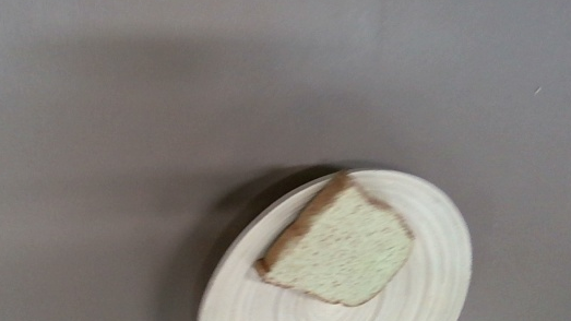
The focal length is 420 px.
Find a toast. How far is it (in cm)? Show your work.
Pixel: (340, 248)
Opposite edges: (304, 292), (383, 202)
Apparent span = sqrt((383 - 304)^2 + (292 - 202)^2) = 120 px
Physical span: about 10.9 cm
Depth = focal length * physical span / apparent span = 420 * 10.9 / 120 = 38.1 cm
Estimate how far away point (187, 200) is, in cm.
37.3
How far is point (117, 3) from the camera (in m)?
0.302
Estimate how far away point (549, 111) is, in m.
0.471
